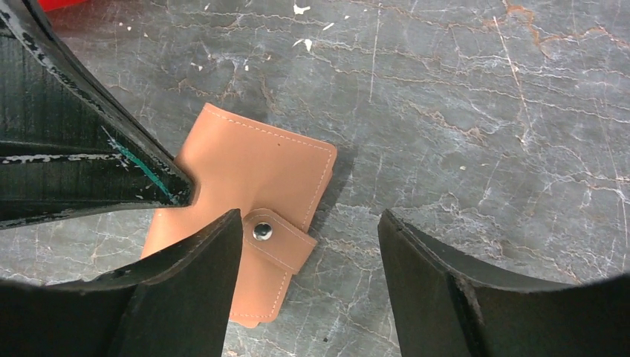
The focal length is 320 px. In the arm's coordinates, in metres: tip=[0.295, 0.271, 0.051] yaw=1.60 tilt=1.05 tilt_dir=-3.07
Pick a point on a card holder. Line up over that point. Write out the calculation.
Card holder: pixel (258, 167)
Spot straight below the gripper: (313, 217)
Gap right in the picture ≈ -0.024 m
Gap up in the picture ≈ 0.023 m
Picture right, in the arm's axes = (cos(yaw), sin(yaw)) = (cos(1.60), sin(1.60)) = (-0.029, 1.000)
Picture up, in the arm's axes = (-sin(yaw), cos(yaw)) = (-1.000, -0.029)
Move = gap right × picture right + gap up × picture up = -0.024 × (-0.029, 1.000) + 0.023 × (-1.000, -0.029) = (-0.022, -0.025) m
Goal = tip + move = (0.295, 0.271) + (-0.022, -0.025) = (0.273, 0.246) m
Length of the move = √((-0.022)² + (-0.025)²) = 0.033 m
Lined up already (within 0.02 m)? 0.033 ≥ 0.02, so no
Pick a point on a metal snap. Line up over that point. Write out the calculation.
Metal snap: pixel (263, 230)
Spot straight below the gripper: (313, 217)
Gap right in the picture ≈ -0.024 m
Gap up in the picture ≈ -0.007 m
Picture right, in the arm's axes = (cos(yaw), sin(yaw)) = (cos(1.60), sin(1.60)) = (-0.029, 1.000)
Picture up, in the arm's axes = (-sin(yaw), cos(yaw)) = (-1.000, -0.029)
Move = gap right × picture right + gap up × picture up = -0.024 × (-0.029, 1.000) + (-0.007) × (-1.000, -0.029) = (0.008, -0.024) m
Goal = tip + move = (0.295, 0.271) + (0.008, -0.024) = (0.303, 0.247) m
Length of the move = √(0.008² + (-0.024)²) = 0.025 m
Lined up already (within 0.02 m)? 0.025 ≥ 0.02, so no
